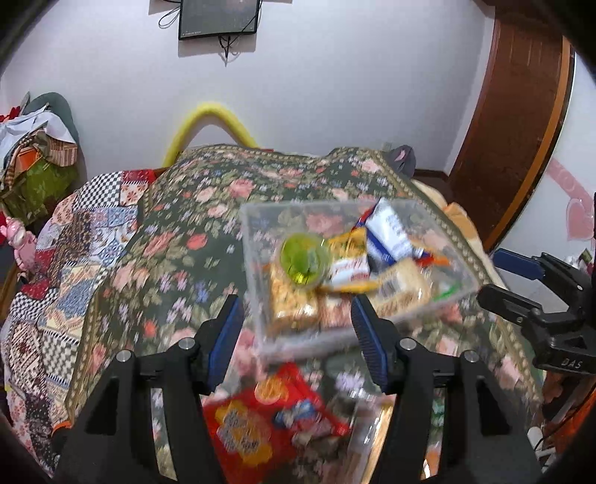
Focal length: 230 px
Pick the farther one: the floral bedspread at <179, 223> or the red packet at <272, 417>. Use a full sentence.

Seen from the camera, of the floral bedspread at <179, 223> and the red packet at <272, 417> the further one is the floral bedspread.

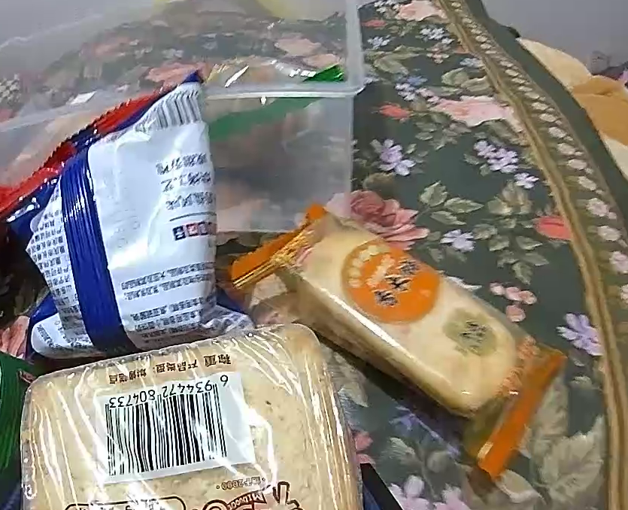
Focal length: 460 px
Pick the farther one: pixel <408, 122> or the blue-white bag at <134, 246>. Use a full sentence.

Seen from the camera, of pixel <408, 122> and the blue-white bag at <134, 246> the further one is pixel <408, 122>.

